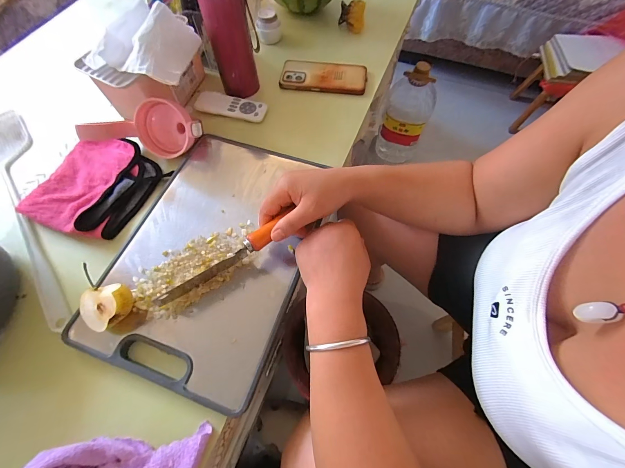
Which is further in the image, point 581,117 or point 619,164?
point 581,117

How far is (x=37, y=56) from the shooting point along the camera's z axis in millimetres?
591

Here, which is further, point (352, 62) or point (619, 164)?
point (352, 62)

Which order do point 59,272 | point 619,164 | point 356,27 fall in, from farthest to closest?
point 356,27 → point 59,272 → point 619,164

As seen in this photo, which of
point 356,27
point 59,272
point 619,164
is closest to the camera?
point 619,164

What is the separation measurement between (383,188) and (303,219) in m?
0.107

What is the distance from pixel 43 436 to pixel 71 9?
2.883 ft

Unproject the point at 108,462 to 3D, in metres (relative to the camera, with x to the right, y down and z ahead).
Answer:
(-0.206, 0.231, 0.278)

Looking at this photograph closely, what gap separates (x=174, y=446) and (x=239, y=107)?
497 millimetres

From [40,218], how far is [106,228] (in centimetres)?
9.4

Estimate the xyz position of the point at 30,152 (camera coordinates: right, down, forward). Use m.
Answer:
(-0.483, -0.139, 0.480)

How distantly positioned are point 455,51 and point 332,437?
4.857 ft

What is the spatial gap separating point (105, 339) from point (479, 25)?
1431 millimetres

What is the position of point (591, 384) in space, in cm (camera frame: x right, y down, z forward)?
(19.6, 10.6, 19.7)

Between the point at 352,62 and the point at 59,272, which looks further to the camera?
the point at 352,62

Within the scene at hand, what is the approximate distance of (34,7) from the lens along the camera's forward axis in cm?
91.7

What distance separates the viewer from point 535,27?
1007mm

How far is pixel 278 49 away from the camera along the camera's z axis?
58.7 cm

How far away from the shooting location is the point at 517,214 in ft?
1.118

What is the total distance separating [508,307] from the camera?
10.77 inches

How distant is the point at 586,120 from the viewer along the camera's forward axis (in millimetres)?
231

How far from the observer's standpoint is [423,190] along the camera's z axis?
35.8 cm

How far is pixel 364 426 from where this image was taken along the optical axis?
239 mm
